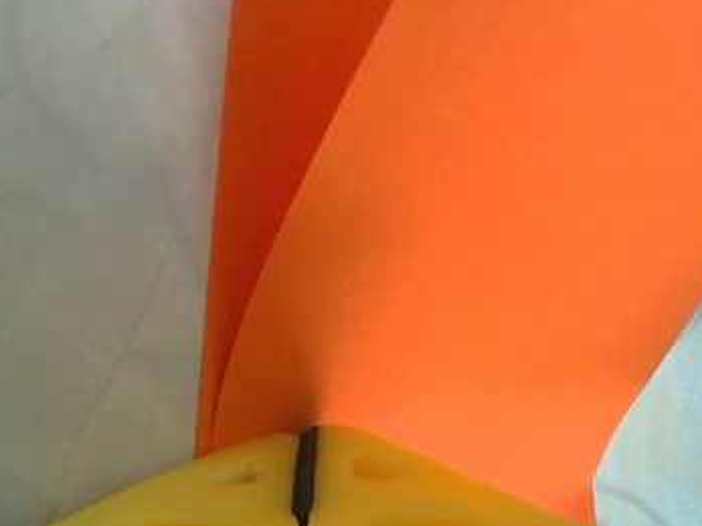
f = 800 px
To center on the orange paper sheet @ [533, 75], the arm must translate right.
In the end effector frame, the vertical misalignment between the approach axis and the orange paper sheet is 0.04 m up.
The camera sees the orange paper sheet at a depth of 0.09 m.
